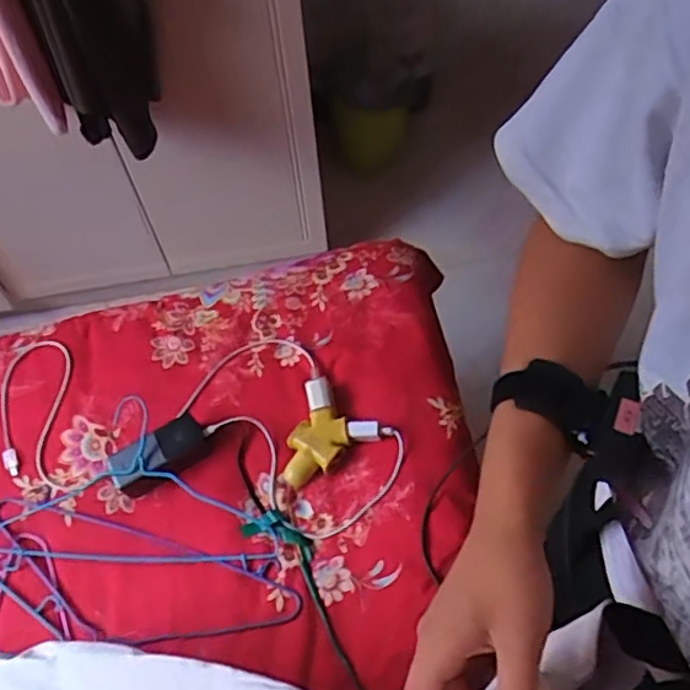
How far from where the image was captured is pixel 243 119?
4.742ft

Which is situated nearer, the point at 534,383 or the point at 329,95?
the point at 534,383

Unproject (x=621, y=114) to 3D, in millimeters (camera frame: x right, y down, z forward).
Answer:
(149, -124, 369)

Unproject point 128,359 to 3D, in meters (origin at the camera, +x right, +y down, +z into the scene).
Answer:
(-0.313, 0.020, 0.990)

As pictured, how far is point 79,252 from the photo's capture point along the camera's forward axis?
161.9 cm

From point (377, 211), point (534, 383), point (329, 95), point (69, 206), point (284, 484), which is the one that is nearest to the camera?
point (534, 383)

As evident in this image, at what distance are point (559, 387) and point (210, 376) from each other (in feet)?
2.098

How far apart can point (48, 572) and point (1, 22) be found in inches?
29.82

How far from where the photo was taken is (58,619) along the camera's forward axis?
84.8cm

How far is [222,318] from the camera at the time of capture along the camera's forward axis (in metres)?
1.025

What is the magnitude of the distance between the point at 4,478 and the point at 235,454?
12.56 inches

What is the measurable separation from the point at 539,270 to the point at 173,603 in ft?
2.086

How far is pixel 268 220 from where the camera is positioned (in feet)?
5.471

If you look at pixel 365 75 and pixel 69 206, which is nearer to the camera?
pixel 69 206

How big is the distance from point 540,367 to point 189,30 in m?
1.041

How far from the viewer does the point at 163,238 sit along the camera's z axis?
1.592 m

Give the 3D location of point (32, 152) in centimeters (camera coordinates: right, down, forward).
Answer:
(-60.0, -36.9, 131.9)

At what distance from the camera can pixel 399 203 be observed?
6.530 ft

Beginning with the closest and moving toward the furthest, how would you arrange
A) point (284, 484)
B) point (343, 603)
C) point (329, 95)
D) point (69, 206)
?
point (343, 603), point (284, 484), point (69, 206), point (329, 95)

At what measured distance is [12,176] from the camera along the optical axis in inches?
53.31

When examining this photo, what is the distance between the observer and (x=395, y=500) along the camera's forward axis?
0.867 m

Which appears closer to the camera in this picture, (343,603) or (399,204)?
(343,603)

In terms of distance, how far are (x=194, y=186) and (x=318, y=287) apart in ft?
2.004
